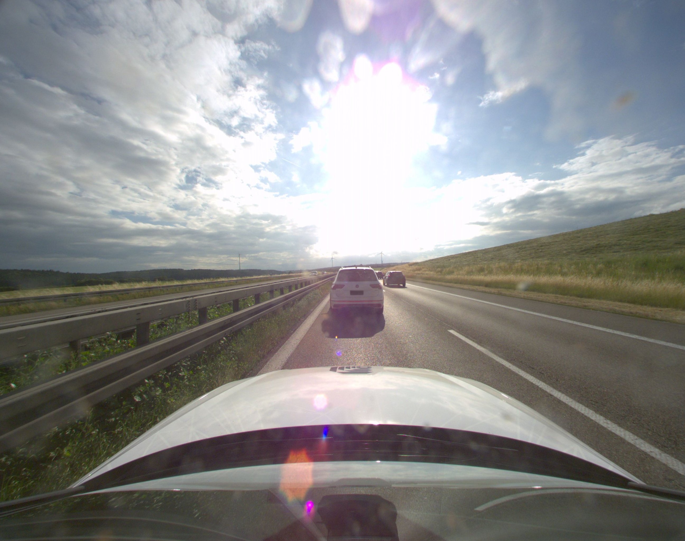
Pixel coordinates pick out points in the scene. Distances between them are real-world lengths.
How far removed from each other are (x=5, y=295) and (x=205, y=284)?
15.7 metres

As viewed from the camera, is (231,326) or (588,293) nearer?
(231,326)

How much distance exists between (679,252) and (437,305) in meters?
34.5

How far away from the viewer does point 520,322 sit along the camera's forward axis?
7.18m

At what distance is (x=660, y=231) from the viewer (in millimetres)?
43414

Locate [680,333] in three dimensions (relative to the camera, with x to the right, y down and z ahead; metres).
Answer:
(7.75, 1.48, 5.97)

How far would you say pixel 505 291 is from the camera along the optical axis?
18047 mm

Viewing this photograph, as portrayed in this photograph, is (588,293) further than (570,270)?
No

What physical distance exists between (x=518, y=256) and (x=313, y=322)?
63.9 meters

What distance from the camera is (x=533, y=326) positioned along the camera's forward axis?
6.64 meters

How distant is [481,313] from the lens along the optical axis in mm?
8611

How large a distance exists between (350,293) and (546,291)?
49.1 ft

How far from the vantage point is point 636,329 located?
6.35m

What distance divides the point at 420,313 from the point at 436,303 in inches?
107

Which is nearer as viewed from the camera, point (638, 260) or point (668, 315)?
point (668, 315)

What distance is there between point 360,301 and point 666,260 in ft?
103

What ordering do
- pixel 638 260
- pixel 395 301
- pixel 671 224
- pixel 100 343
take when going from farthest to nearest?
pixel 671 224, pixel 638 260, pixel 395 301, pixel 100 343

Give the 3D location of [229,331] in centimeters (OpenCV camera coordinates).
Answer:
(-208, 109, 452)

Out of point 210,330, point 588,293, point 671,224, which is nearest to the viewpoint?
point 210,330

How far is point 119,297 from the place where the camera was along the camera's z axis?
693 inches

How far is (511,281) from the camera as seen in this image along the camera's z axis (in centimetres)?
2116

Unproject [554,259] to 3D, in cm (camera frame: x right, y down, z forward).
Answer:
(3409, -162, 4220)

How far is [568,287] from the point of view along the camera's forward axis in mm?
15050
